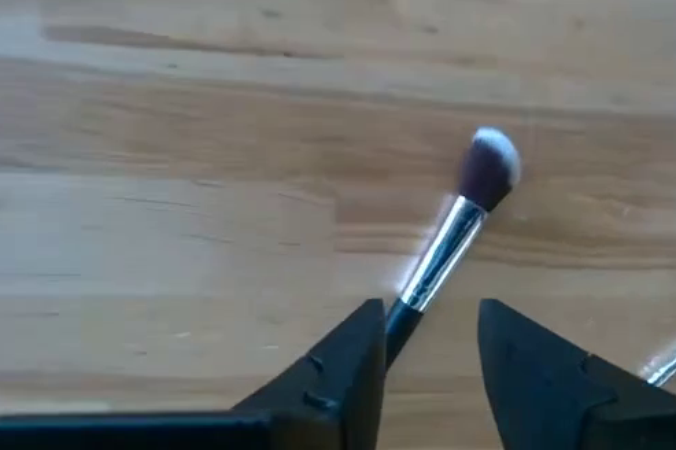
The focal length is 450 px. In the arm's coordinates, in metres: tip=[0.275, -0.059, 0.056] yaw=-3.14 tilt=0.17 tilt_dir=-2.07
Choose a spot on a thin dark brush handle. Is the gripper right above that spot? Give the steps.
Thin dark brush handle: pixel (402, 323)
Going straight down, the gripper lands at: (409, 248)
Error right in the picture ≈ -0.003 m
Error up in the picture ≈ -0.028 m
Picture right, in the arm's axes = (cos(yaw), sin(yaw)) = (cos(-3.14), sin(-3.14)) = (-1.000, -0.002)
Picture up, in the arm's axes = (-sin(yaw), cos(yaw)) = (0.002, -1.000)
Move = error right × picture right + error up × picture up = -0.003 × (-1.000, -0.002) + (-0.028) × (0.002, -1.000) = (0.003, 0.028) m
New position = tip + move = (0.275, -0.059) + (0.003, 0.028) = (0.278, -0.031) m
Length of the move = √(0.003² + 0.028²) = 0.028 m
Lined up (within 0.02 m)? 0.028 ≥ 0.02, so no
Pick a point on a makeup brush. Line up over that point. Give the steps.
Makeup brush: pixel (492, 165)
Going straight down, the gripper lands at: (409, 248)
Error right in the picture ≈ 0.031 m
Error up in the picture ≈ 0.033 m
Picture right, in the arm's axes = (cos(yaw), sin(yaw)) = (cos(-3.14), sin(-3.14)) = (-1.000, -0.002)
Picture up, in the arm's axes = (-sin(yaw), cos(yaw)) = (0.002, -1.000)
Move = error right × picture right + error up × picture up = 0.031 × (-1.000, -0.002) + 0.033 × (0.002, -1.000) = (-0.031, -0.033) m
New position = tip + move = (0.275, -0.059) + (-0.031, -0.033) = (0.244, -0.092) m
Length of the move = √((-0.031)² + (-0.033)²) = 0.045 m
Lined up already (within 0.02 m)? 0.045 ≥ 0.02, so no
